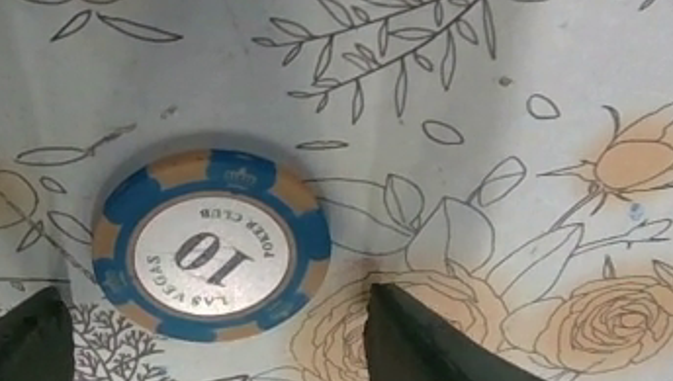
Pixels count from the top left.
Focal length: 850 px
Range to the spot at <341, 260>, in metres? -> about 0.148 m
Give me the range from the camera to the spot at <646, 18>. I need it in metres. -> about 0.129 m
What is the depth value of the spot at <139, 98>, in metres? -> about 0.124 m
